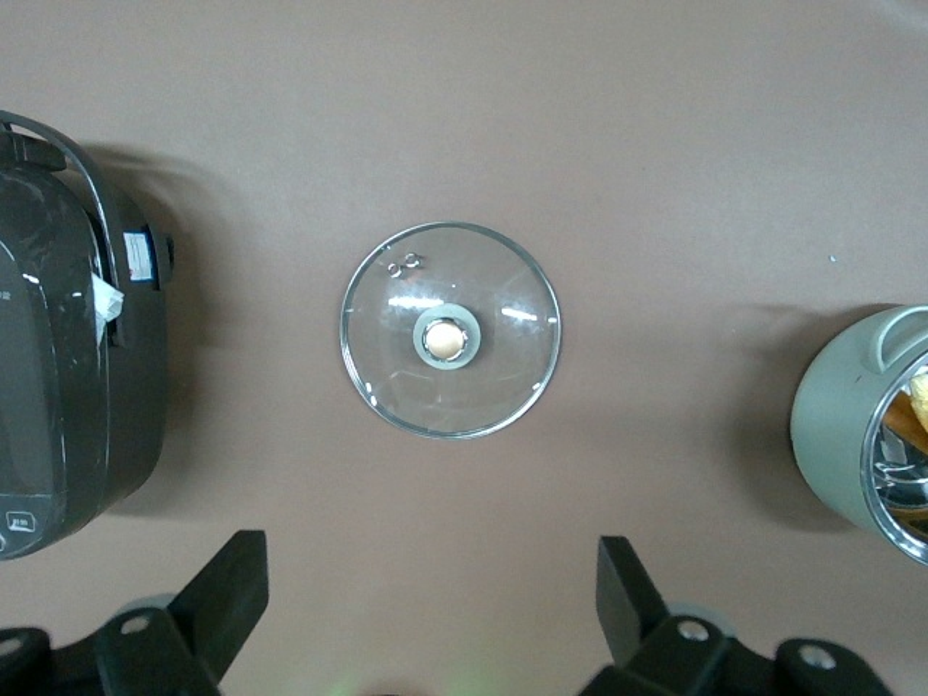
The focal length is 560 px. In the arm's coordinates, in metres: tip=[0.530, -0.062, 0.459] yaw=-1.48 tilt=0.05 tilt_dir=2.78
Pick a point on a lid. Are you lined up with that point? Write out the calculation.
Lid: at (450, 311)
Where the gripper would land: (467, 358)
Offset right in the image ≈ -0.017 m
Offset up in the image ≈ 0.051 m
Image right, in the arm's axes = (cos(yaw), sin(yaw)) = (cos(-1.48), sin(-1.48)) = (0.091, -0.996)
Image up, in the arm's axes = (-sin(yaw), cos(yaw)) = (0.996, 0.091)
Move = offset right × image right + offset up × image up = -0.017 × (0.091, -0.996) + 0.051 × (0.996, 0.091) = (0.049, 0.022) m
New position = tip + move = (0.530, -0.062) + (0.049, 0.022) = (0.579, -0.040) m
Distance to move = √(0.049² + 0.022²) = 0.054 m
Lined up (within 0.02 m)? 0.054 ≥ 0.02, so no
